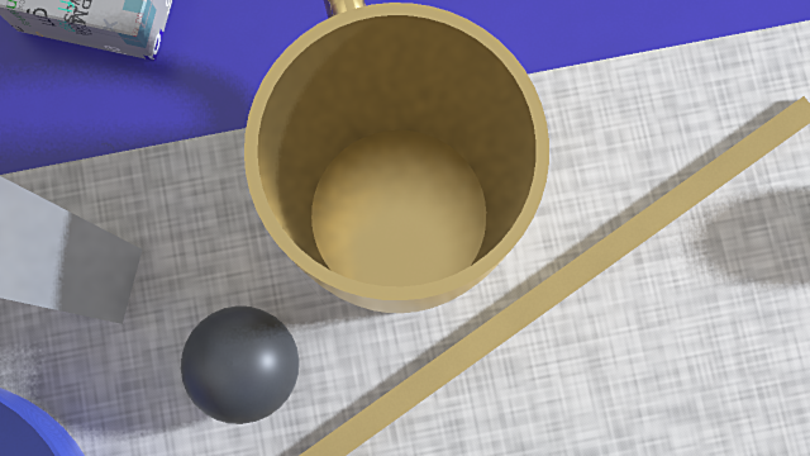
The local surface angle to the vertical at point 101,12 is 90°.
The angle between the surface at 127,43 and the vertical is 0°.
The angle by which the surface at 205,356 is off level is 26°.
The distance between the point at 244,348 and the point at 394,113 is 0.098 m.
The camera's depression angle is 81°.
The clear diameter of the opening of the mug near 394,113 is 0.073 m.
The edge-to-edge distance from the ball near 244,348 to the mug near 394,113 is 0.020 m.
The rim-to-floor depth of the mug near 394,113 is 0.101 m.
